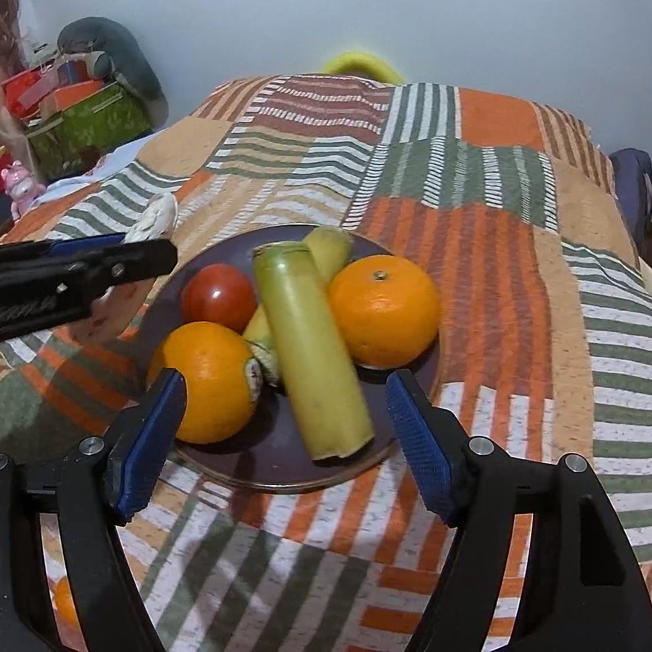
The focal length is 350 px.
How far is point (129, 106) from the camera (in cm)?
133.9
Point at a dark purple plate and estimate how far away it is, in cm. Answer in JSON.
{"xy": [267, 457], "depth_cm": 17.1}
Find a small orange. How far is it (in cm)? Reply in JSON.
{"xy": [384, 300], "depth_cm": 17.4}
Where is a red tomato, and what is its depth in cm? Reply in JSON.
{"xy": [219, 295], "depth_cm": 20.5}
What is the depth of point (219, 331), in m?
0.17
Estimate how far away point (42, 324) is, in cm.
9.1
